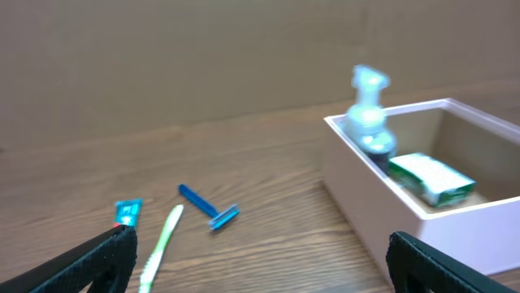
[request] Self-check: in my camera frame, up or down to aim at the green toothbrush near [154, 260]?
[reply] down
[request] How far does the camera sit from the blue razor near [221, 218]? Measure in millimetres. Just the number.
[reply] 328
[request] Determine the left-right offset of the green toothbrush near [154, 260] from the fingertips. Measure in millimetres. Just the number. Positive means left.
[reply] 117
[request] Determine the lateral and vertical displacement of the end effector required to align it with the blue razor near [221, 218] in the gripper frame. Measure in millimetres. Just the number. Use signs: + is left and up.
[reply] [48, -151]
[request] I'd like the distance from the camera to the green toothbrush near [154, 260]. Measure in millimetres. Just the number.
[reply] 292
